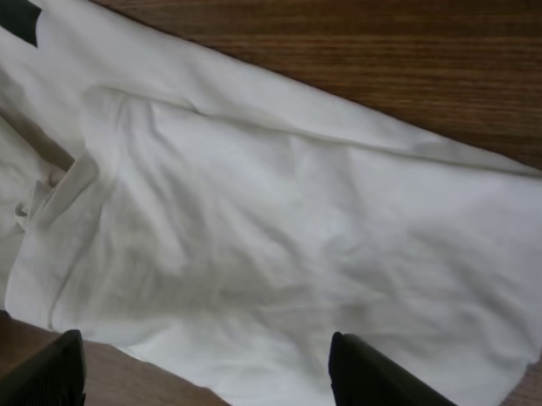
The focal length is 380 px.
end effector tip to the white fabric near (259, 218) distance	10.1 cm
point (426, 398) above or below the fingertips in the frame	below
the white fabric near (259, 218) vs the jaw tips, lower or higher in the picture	higher
